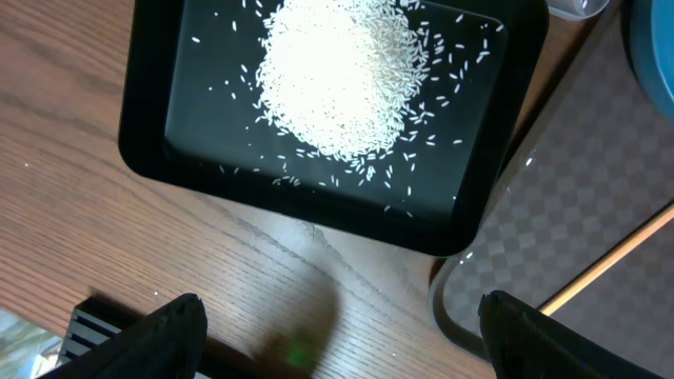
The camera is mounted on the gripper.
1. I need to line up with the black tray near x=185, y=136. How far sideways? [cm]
13 cm to the left.
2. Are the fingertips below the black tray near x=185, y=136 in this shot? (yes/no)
Yes.
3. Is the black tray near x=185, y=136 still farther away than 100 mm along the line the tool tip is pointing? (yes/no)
Yes.
